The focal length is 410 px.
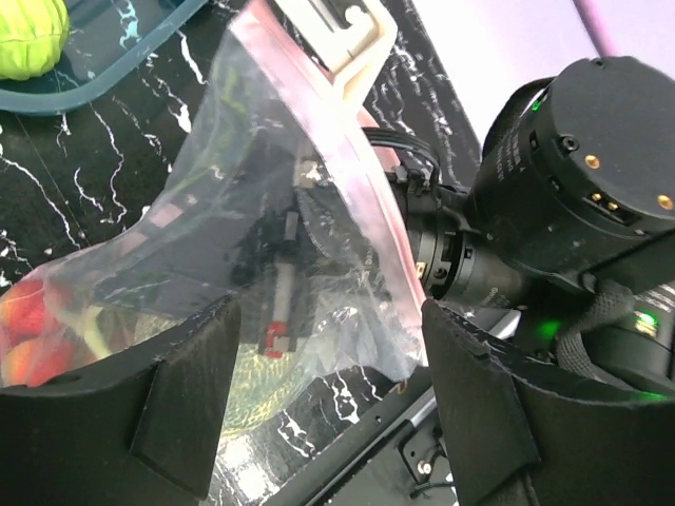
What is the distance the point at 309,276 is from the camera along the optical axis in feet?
0.534

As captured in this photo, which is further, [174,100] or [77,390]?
[174,100]

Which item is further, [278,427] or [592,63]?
[278,427]

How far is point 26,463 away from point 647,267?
6.57 inches

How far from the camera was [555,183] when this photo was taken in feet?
0.391

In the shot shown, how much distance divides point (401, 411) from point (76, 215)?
0.389 metres

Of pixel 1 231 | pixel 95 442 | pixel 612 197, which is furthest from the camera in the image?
pixel 1 231

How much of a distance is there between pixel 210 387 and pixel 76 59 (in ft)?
1.247

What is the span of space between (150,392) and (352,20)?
125mm

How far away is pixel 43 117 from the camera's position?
0.342 m

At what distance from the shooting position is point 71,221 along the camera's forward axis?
0.340m

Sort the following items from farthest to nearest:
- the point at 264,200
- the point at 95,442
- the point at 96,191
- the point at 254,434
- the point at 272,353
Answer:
the point at 254,434 → the point at 96,191 → the point at 272,353 → the point at 264,200 → the point at 95,442

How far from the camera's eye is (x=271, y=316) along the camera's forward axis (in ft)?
0.568

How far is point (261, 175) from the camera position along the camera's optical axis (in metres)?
0.149

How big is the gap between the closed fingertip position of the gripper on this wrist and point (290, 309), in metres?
0.028

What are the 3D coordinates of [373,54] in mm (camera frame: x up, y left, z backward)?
(69, -12, -139)

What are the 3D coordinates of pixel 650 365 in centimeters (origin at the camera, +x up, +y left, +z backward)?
(-4.3, -12.4, -16.2)

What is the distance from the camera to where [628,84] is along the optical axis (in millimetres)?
120

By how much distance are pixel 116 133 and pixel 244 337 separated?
0.286 meters

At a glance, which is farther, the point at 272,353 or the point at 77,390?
the point at 272,353

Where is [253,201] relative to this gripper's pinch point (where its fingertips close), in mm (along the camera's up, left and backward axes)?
(40, 30, -6)

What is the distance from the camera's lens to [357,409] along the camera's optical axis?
0.444m

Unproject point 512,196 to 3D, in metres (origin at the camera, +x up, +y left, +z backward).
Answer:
(0.020, -0.058, -0.138)

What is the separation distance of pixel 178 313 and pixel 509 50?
571mm

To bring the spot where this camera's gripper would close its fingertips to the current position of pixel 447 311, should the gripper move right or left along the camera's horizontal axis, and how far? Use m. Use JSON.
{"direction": "right", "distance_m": 0.037}

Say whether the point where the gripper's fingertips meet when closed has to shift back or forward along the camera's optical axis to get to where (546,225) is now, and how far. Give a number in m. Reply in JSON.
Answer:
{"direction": "back", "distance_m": 0.020}

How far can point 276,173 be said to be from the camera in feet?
0.476
